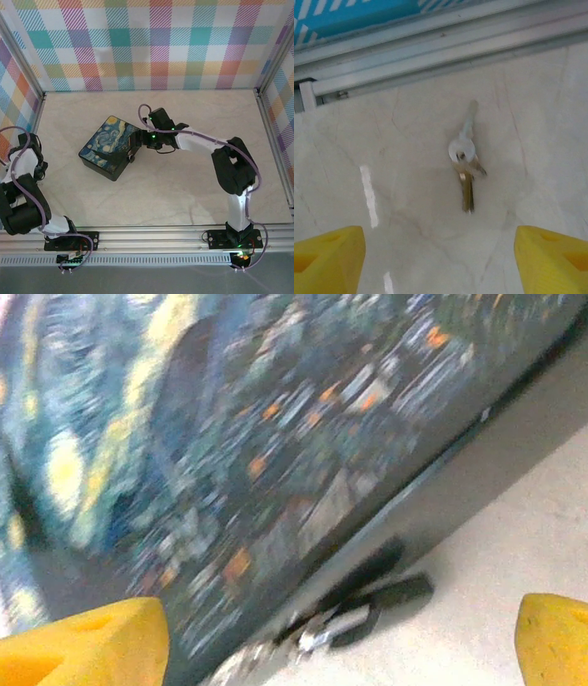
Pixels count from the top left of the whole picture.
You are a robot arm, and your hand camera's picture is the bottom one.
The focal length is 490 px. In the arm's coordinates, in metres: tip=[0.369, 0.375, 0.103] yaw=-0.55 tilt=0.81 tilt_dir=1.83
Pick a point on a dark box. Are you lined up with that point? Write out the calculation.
Dark box: pixel (288, 359)
Where the gripper would land if it went straight down: (499, 553)
Error right in the picture ≈ -0.013 m
Error up in the picture ≈ 0.052 m
Picture right, in the arm's axes = (cos(yaw), sin(yaw)) = (cos(-0.55), sin(-0.55)) = (0.853, -0.523)
Picture up, in the arm's axes = (-sin(yaw), cos(yaw)) = (0.523, 0.853)
Move = error right * picture right + error up * picture up = -0.013 * (0.853, -0.523) + 0.052 * (0.523, 0.853) = (0.016, 0.051) m
Goal = tip + move = (0.369, 0.375) + (0.016, 0.051) = (0.385, 0.426) m
Length of the move = sqrt(0.016^2 + 0.051^2) = 0.053 m
Lined up (within 0.02 m)? 0.053 >= 0.02, so no
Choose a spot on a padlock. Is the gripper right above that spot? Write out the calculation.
Padlock: pixel (369, 612)
Where the gripper would land if it went straight down: (499, 553)
Error right in the picture ≈ -0.028 m
Error up in the picture ≈ -0.016 m
Picture right, in the arm's axes = (cos(yaw), sin(yaw)) = (cos(-0.55), sin(-0.55)) = (0.853, -0.523)
Picture up, in the arm's axes = (-sin(yaw), cos(yaw)) = (0.523, 0.853)
Move = error right * picture right + error up * picture up = -0.028 * (0.853, -0.523) + (-0.016) * (0.523, 0.853) = (-0.032, 0.001) m
Goal = tip + move = (0.369, 0.375) + (-0.032, 0.001) = (0.337, 0.376) m
Length of the move = sqrt((-0.032)^2 + 0.001^2) = 0.032 m
Lined up (within 0.02 m)? 0.032 >= 0.02, so no
